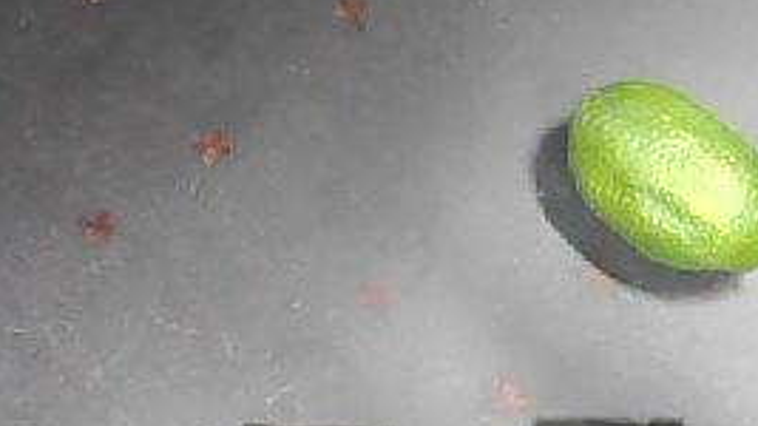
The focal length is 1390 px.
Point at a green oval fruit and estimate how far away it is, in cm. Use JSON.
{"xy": [677, 183], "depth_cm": 46.3}
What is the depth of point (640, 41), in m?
0.53
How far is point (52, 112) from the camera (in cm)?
49.9
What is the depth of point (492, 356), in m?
0.48
